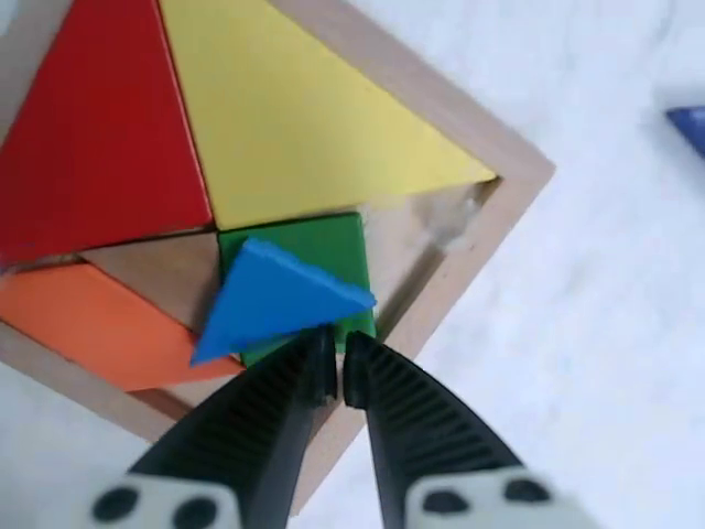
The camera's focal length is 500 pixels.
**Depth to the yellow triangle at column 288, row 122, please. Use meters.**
~0.119 meters

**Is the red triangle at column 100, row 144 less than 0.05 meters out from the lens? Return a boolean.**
False

